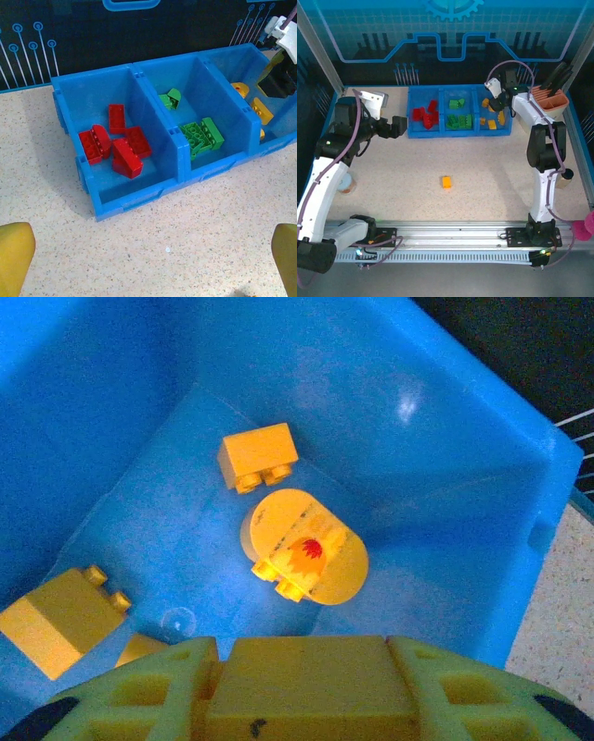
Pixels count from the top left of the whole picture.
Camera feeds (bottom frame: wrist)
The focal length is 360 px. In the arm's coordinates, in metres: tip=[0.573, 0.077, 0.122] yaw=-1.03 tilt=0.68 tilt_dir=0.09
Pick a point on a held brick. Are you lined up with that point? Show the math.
Held brick: pixel (310, 690)
Where the gripper would land, going straight down: (304, 657)
Error right in the picture ≈ -0.007 m
Error up in the picture ≈ -0.002 m
Picture right, in the arm's axes = (cos(yaw), sin(yaw)) = (cos(-1.03), sin(-1.03)) = (0.515, -0.857)
Picture up, in the arm's axes = (-sin(yaw), cos(yaw)) = (0.857, 0.515)
Move = error right × picture right + error up × picture up = -0.007 × (0.515, -0.857) + (-0.002) × (0.857, 0.515) = (-0.005, 0.005) m
Goal = tip + move = (0.573, 0.077) + (-0.005, 0.005) = (0.568, 0.082) m
Distance to move = √((-0.005)² + 0.005²) = 0.007 m
Lined up (within 0.02 m)? 0.007 < 0.02, so yes
